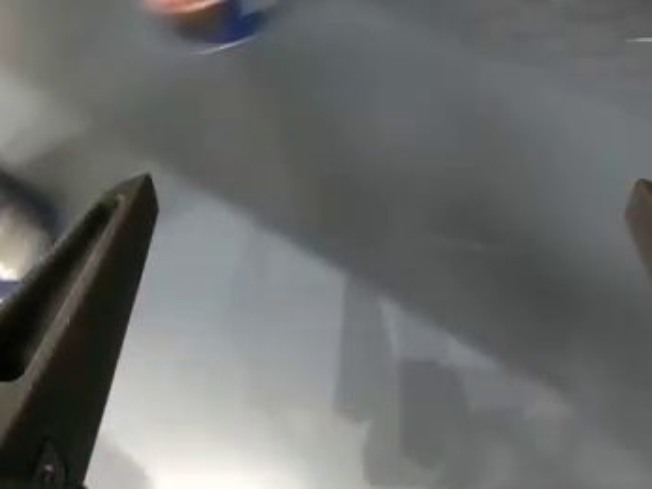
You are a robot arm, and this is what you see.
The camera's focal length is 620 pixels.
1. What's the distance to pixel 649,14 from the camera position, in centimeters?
I'd say 31.7 cm.
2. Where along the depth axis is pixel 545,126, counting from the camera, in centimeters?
Looks like 31.5 cm.
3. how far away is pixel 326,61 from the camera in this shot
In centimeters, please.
Close to 34.3 cm.
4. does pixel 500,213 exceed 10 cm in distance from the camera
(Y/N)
Y
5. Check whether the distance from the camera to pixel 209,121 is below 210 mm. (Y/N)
N
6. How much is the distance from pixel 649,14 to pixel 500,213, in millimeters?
That's roughly 142 mm.
